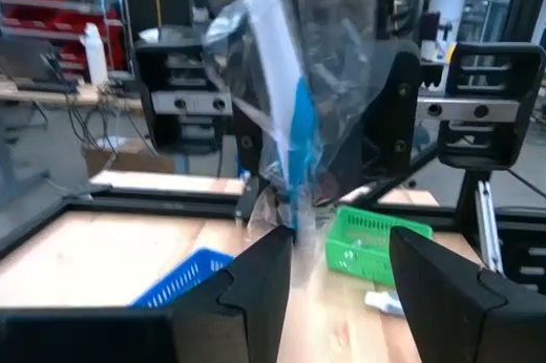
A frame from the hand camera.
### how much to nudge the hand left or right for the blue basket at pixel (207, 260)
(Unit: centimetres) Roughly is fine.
14 to the left

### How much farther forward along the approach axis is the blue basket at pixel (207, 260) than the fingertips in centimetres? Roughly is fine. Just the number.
28

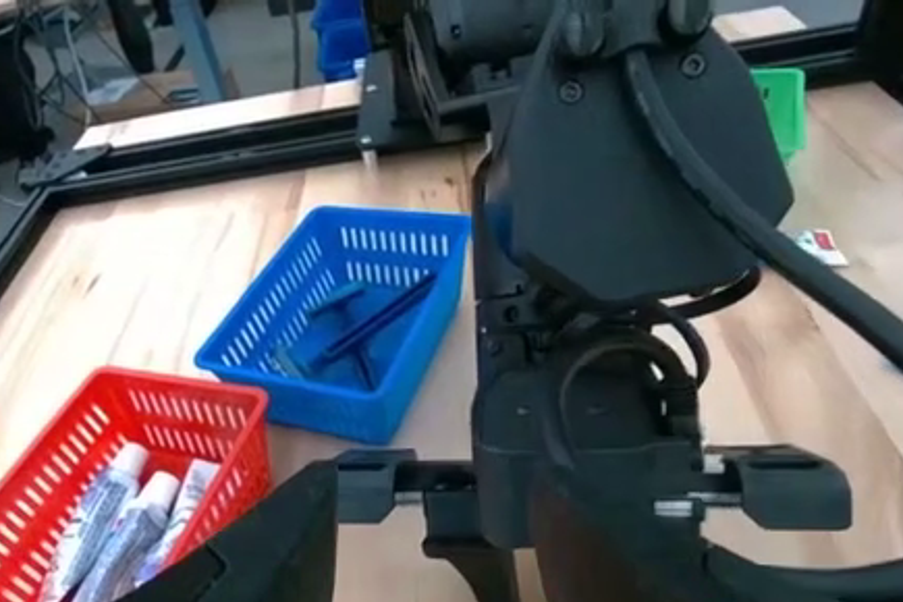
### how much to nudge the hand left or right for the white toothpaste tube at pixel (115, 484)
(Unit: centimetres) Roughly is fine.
15 to the left

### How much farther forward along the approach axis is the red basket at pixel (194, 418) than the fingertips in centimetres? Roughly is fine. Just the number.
23

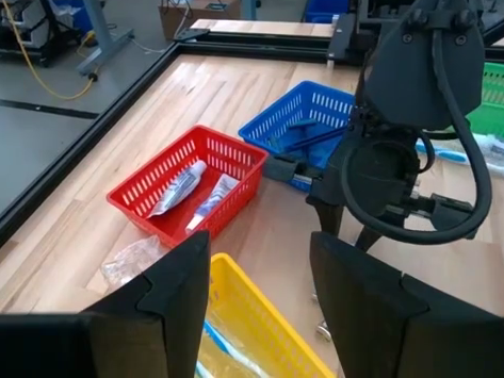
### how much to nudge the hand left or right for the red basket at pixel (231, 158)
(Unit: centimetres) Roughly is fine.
1 to the left

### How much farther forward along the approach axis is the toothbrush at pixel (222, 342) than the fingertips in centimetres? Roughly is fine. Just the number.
11

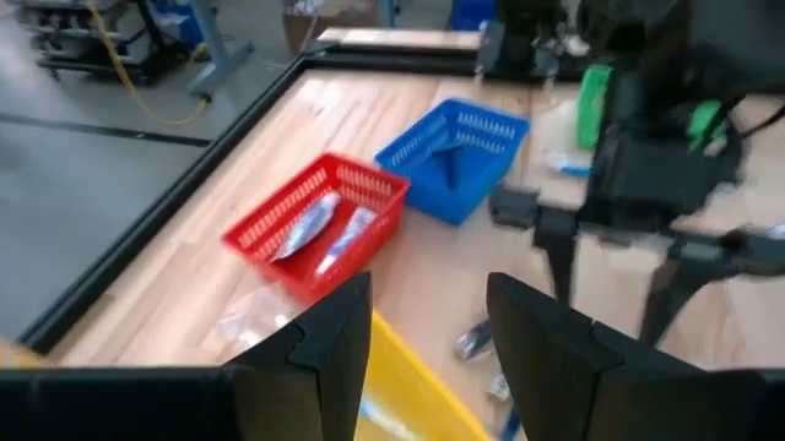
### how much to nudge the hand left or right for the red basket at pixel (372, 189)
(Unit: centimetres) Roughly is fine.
4 to the left

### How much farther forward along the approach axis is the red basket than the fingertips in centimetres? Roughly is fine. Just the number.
31

